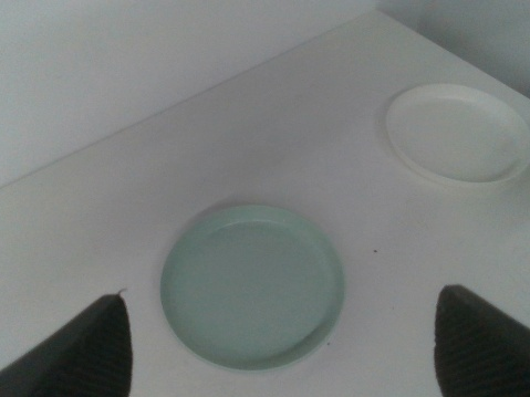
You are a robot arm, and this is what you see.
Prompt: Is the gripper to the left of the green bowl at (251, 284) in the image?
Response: no

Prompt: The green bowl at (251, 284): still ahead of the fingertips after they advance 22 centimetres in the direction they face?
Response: yes

